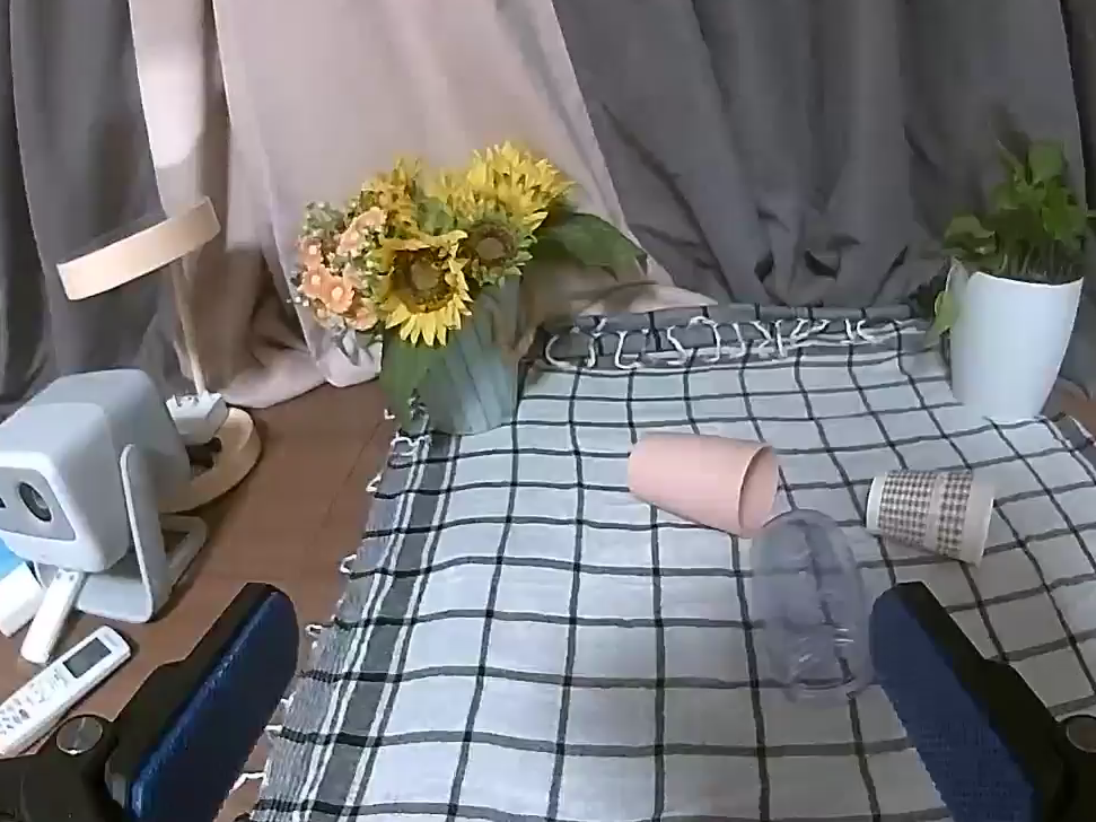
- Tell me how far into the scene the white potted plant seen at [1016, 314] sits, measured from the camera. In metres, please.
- 0.547 metres
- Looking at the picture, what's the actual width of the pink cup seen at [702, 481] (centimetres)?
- 6.8 centimetres
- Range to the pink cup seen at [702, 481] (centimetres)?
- 51.3 centimetres
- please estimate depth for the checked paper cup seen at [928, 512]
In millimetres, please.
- 455 millimetres
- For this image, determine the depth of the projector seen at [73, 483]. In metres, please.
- 0.417 metres
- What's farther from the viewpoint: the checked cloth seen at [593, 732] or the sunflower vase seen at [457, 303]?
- the sunflower vase
